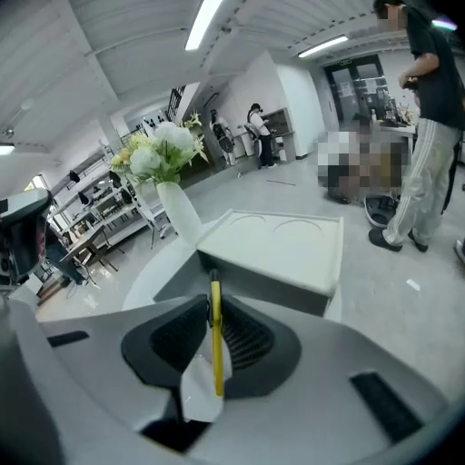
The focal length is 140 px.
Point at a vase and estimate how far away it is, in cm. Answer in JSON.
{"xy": [183, 217], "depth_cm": 33.7}
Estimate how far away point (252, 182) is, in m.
2.599
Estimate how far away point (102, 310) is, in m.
1.220
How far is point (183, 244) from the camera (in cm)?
42.0
